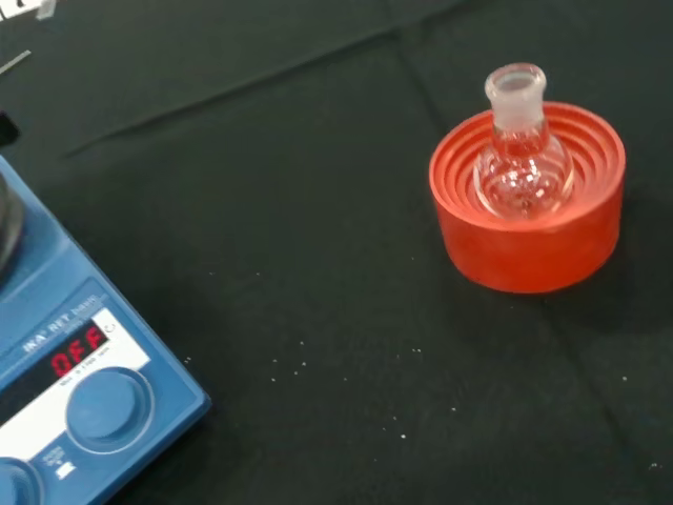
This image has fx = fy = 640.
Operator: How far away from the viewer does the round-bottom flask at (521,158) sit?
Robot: Maybe 31.5 cm.
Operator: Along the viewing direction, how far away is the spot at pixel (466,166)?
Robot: The spot at pixel (466,166) sits about 35.0 cm away.
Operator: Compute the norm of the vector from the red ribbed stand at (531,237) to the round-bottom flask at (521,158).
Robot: They're about 4.2 cm apart.
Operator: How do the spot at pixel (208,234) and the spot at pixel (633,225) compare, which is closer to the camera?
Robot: The spot at pixel (633,225) is the nearer one.
